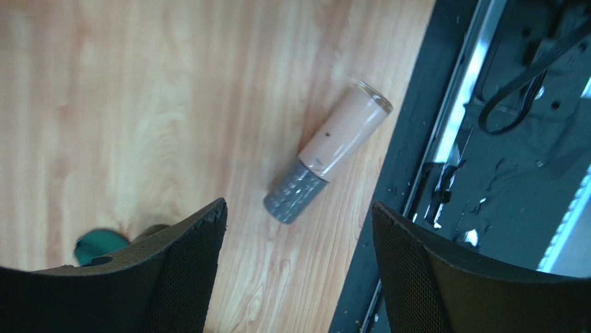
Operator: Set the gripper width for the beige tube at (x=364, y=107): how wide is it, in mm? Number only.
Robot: 31
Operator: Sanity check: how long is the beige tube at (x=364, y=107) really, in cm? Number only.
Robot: 7
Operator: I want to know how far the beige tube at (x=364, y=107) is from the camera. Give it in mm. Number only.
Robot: 213
